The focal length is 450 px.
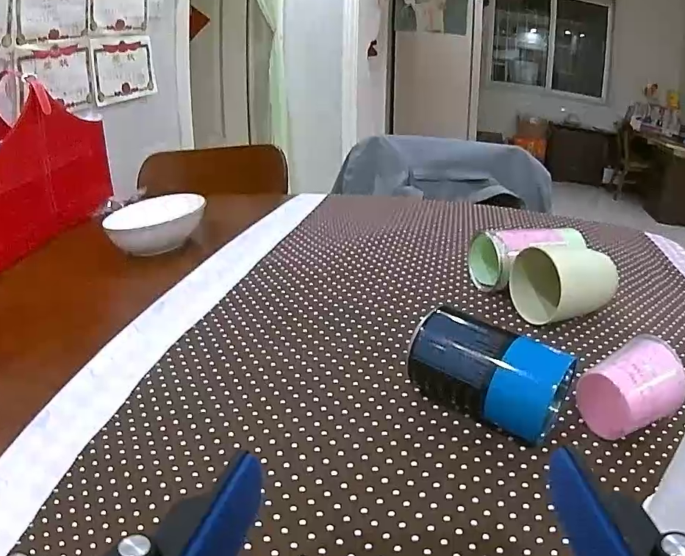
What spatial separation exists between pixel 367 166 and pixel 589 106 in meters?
4.37

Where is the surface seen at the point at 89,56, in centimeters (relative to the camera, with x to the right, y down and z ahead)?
(-73.1, -64.1, 103.5)

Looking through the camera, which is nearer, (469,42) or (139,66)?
(139,66)

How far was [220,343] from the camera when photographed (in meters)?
0.42

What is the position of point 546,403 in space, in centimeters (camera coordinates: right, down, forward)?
(12.5, 7.6, 25.2)

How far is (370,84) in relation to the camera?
2.76 m

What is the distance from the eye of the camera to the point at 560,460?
0.331 ft

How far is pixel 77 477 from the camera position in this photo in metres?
0.26

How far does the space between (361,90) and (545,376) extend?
2.59 metres

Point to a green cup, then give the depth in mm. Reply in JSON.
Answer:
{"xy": [562, 283], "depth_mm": 384}

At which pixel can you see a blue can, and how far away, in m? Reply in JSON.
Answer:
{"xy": [492, 374], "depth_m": 0.277}

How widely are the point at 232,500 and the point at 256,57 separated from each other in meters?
2.55

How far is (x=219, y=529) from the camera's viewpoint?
0.08 meters

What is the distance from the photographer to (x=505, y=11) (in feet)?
13.33

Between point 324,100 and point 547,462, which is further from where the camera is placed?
point 324,100

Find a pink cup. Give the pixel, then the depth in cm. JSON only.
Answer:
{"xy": [633, 385], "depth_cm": 25.6}

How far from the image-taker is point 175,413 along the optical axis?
328 millimetres

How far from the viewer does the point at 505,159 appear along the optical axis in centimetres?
100.6

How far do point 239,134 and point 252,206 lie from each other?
5.797ft

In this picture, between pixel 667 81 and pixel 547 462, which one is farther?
pixel 667 81
